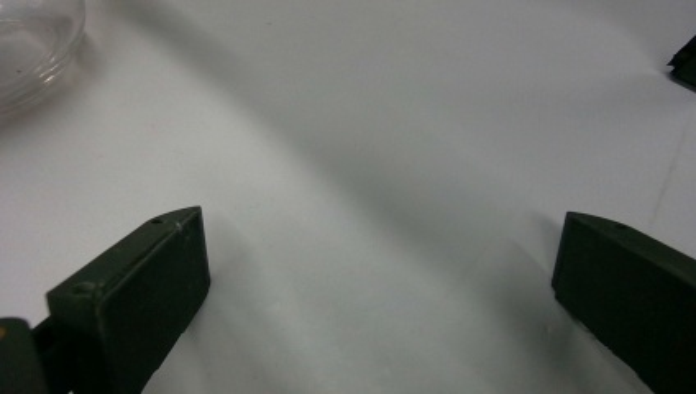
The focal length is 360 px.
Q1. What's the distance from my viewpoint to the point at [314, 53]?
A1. 5.4 inches

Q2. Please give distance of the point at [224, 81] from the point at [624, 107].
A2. 5.7 inches

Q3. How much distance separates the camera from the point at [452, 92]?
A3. 5.1 inches

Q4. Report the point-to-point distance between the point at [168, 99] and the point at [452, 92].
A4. 4.0 inches

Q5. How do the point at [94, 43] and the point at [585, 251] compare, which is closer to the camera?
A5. The point at [585, 251]

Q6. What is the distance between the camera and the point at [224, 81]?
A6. 5.1 inches

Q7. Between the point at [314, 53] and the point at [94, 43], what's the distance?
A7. 3.4 inches

